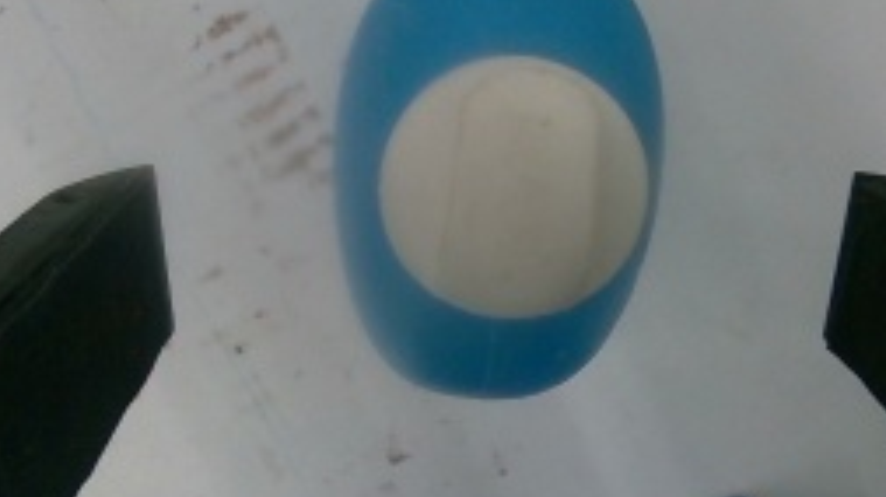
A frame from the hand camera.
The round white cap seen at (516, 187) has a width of 3.4 cm.
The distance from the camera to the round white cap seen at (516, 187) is 9.5 cm.
